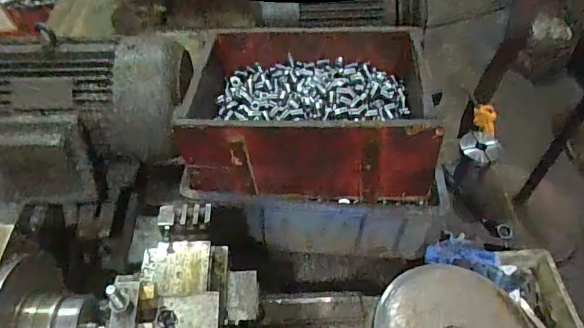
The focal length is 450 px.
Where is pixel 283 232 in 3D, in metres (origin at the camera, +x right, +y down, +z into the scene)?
(-0.014, 0.112, 0.735)

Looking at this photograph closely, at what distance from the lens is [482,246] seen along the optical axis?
74.9 centimetres

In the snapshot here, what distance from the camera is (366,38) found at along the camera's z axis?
2.468ft

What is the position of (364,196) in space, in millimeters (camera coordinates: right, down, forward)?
(106, 48, 657)

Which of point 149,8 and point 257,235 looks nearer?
point 257,235

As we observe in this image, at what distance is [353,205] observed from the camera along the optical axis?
684 millimetres

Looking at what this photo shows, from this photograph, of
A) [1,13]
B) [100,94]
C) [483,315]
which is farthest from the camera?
[1,13]

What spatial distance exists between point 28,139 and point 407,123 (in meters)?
0.48

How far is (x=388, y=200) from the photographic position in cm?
66.6

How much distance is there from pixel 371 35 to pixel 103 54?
41.9 cm

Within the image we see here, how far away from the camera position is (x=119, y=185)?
736mm

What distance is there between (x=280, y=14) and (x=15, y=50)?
0.47 meters

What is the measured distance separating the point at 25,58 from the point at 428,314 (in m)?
0.64

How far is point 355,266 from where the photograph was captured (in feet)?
2.47

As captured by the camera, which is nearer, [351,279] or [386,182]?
[386,182]

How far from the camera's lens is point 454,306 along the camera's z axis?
55.1 centimetres

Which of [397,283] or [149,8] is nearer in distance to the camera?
[397,283]

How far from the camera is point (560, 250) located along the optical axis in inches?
67.34

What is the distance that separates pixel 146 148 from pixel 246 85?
188 mm

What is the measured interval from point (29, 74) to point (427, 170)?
0.57 meters

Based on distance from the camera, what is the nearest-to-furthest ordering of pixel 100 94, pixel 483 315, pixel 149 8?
1. pixel 483 315
2. pixel 100 94
3. pixel 149 8

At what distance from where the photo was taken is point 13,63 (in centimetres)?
62.3

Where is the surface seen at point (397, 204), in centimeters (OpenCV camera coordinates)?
(15.8, 6.0, 67.0)
